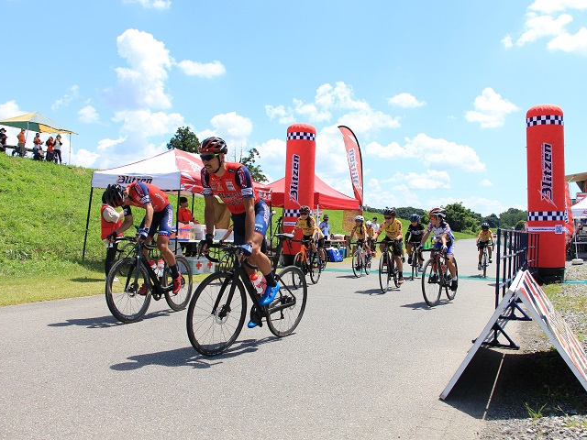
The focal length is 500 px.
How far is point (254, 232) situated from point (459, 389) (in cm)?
271

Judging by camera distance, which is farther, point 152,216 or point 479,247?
point 479,247

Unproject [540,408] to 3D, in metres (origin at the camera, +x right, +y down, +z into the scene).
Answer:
(1.99, 1.52, 3.93)

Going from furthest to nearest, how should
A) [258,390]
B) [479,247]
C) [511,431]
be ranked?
1. [479,247]
2. [258,390]
3. [511,431]

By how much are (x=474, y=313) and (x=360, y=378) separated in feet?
15.8

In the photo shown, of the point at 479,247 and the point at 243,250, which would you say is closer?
the point at 243,250

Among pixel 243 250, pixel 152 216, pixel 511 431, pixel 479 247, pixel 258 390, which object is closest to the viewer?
pixel 511 431

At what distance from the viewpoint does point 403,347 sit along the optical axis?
6.06m

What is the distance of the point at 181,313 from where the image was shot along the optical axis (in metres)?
7.92

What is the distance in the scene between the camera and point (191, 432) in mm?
3392

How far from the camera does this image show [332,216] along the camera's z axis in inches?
2195

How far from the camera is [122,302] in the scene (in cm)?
711

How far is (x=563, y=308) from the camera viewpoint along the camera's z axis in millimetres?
8781

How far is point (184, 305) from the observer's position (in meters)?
8.23

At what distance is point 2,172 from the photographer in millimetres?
23404

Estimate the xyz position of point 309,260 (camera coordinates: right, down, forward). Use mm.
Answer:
(425, 1072, 12993)

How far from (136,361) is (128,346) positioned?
2.34 ft

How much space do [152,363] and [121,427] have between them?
1623 mm

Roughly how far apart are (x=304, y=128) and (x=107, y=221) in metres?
9.63

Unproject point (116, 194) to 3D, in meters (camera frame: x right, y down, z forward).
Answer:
(-2.71, -0.39, 7.64)

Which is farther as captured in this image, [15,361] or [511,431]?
[15,361]

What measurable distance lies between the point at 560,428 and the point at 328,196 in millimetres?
18760

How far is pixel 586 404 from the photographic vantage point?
3893 mm
